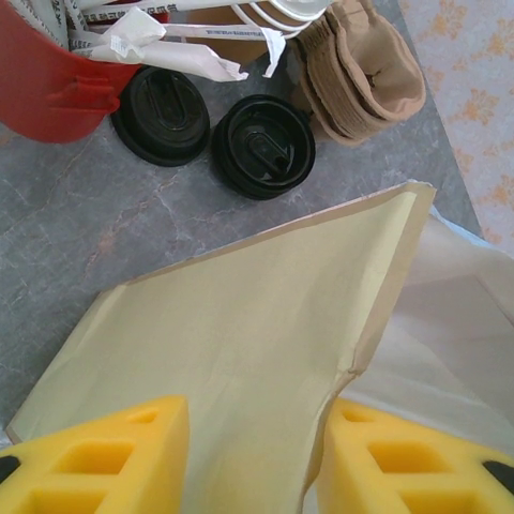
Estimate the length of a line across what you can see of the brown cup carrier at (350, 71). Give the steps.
Actual size ≈ 11.7 cm
Endpoints: (305, 96), (405, 43)
Apparent size = √((405 - 305)² + (96 - 43)²) = 113 px
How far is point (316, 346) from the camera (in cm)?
9.9
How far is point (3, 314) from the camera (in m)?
0.276
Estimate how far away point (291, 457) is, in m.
0.086
